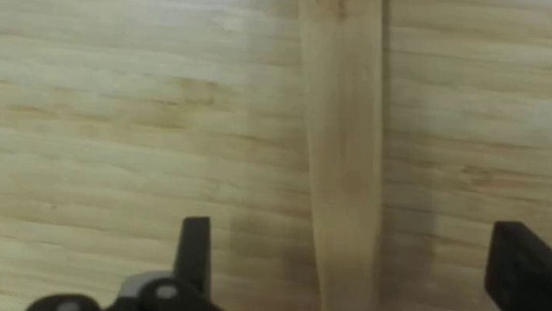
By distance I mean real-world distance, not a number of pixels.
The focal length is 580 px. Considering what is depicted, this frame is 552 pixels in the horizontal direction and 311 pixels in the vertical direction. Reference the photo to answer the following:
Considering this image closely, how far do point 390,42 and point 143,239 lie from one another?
103 millimetres

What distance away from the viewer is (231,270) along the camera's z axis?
19.5cm

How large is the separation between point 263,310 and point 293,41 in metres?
0.09

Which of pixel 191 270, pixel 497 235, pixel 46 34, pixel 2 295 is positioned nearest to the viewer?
pixel 191 270

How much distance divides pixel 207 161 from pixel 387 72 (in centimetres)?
6.2

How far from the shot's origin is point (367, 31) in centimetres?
16.0

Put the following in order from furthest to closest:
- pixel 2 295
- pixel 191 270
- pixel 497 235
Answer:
1. pixel 2 295
2. pixel 497 235
3. pixel 191 270

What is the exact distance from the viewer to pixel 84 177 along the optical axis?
0.631ft

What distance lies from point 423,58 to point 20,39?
126 mm

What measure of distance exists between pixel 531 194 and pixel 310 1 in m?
0.09

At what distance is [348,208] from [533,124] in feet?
0.19

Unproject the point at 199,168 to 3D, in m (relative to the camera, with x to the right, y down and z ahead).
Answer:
(-0.025, 0.004, 0.187)

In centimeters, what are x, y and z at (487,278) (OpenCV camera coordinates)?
(6.0, 3.5, 16.5)

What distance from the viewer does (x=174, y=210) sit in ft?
0.63

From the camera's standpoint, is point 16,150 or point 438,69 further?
point 16,150

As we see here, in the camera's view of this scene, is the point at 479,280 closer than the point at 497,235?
No

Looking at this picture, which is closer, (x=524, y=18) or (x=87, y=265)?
(x=524, y=18)

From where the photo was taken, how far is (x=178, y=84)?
0.18 m

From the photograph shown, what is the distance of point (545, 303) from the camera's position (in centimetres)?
13.6

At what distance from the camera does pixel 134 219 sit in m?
0.19

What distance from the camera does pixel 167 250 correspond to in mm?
195

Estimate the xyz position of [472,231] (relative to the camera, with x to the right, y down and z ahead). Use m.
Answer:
(0.061, 0.024, 0.182)

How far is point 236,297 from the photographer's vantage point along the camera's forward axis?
0.20 meters
